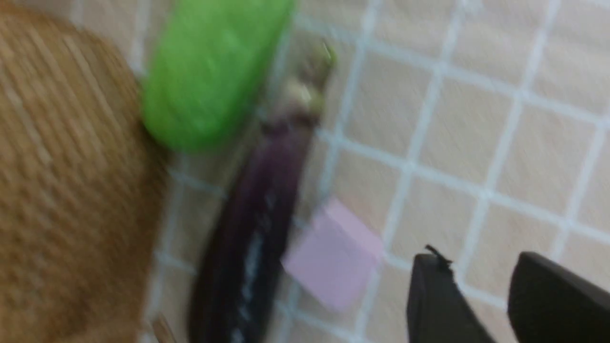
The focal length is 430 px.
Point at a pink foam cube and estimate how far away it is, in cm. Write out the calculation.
Pixel: (334, 254)
Endpoints: (303, 229), (367, 284)
Size in pixels = sqrt((367 - 303)^2 + (284 - 229)^2) = 84 px
Actual size ≈ 3.8 cm
Distance = focal length * actual size / size in pixels = 430 * 3.8 / 84 = 19.5 cm
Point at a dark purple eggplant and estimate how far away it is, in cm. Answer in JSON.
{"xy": [252, 238], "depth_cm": 19.6}
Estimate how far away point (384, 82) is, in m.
0.22
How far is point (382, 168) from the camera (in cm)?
22.7
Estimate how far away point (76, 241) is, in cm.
17.8
